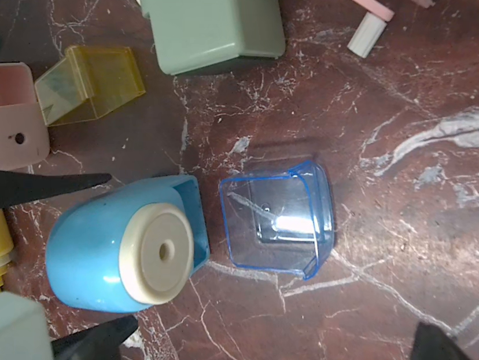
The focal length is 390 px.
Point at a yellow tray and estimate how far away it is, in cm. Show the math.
Pixel: (92, 86)
Opposite edges: (38, 95), (138, 67)
Apparent span = sqrt((138 - 38)^2 + (95 - 67)^2) = 104 px
Physical span ≈ 6.8 cm
Distance = focal length * physical span / apparent span = 390 * 6.8 / 104 = 25.5 cm
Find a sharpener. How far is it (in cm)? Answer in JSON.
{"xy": [121, 245], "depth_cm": 19.5}
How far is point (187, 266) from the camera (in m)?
0.222
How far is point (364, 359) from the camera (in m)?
0.231
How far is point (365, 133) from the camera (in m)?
0.215
